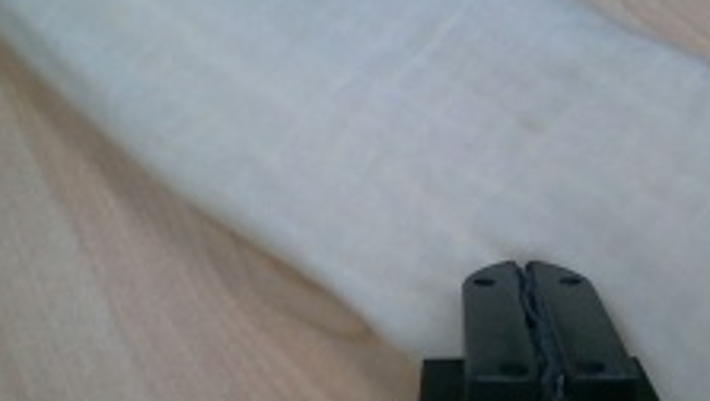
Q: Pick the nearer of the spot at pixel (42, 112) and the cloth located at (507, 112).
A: The cloth located at (507, 112).
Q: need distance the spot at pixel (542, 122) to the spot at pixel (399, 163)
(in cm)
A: 3.1 centimeters.
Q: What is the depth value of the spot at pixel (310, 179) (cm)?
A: 13.4 centimeters.
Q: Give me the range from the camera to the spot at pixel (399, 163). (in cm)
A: 12.1 centimeters.
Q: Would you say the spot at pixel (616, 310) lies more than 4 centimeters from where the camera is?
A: Yes.
